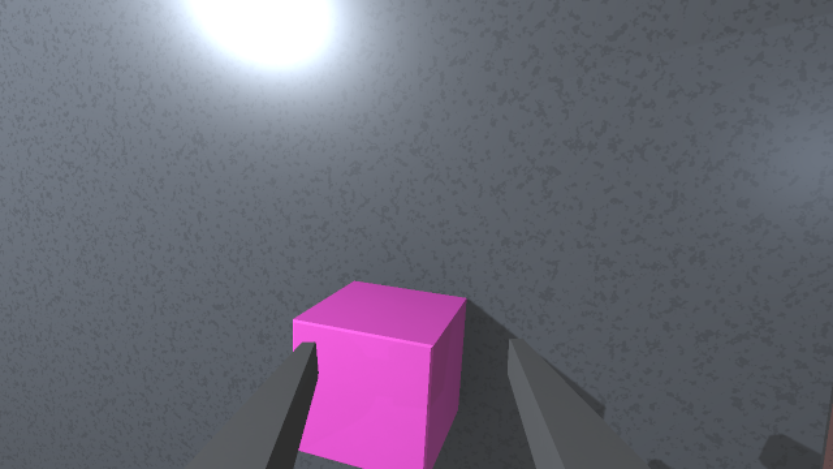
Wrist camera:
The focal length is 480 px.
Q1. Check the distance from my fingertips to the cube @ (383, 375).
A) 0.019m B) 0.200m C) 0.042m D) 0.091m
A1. C

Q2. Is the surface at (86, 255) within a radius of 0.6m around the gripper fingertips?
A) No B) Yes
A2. B

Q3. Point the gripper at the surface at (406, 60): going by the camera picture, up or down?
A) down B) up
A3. B

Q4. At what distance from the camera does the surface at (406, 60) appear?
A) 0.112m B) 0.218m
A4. B

